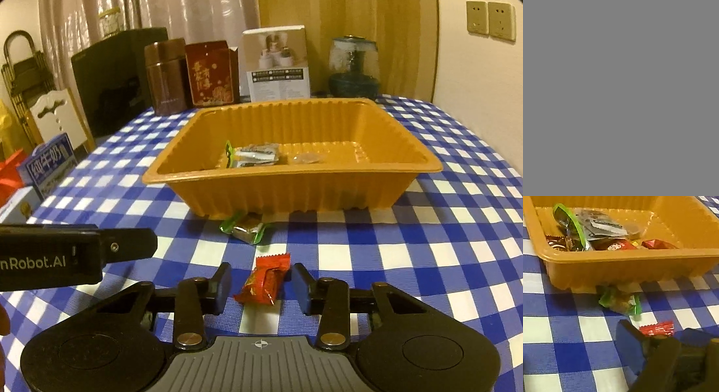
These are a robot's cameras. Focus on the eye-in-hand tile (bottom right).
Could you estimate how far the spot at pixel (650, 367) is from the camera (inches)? Close to 3.3 inches.
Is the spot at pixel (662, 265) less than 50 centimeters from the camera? Yes
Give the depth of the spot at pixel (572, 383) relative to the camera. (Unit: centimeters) Roughly 19.6 centimeters.
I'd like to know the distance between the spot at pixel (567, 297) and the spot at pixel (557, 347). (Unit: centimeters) They're about 5.8 centimeters apart.
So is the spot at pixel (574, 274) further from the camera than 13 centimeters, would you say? Yes
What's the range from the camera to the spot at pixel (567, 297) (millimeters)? Around 254 millimeters.
